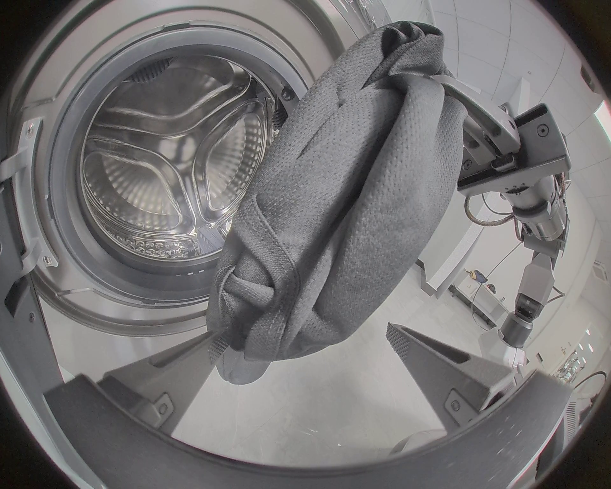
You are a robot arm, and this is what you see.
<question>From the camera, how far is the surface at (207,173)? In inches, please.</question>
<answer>about 15.1 inches</answer>
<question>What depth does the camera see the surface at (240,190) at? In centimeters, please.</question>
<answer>about 49.2 centimeters</answer>
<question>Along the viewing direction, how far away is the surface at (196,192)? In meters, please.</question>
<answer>about 0.392 meters</answer>
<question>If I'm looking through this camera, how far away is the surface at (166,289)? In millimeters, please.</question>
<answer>about 184 millimeters</answer>
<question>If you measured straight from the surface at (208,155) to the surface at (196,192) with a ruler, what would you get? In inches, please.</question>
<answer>about 4.2 inches</answer>
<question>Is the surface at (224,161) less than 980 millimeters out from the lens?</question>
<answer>yes</answer>
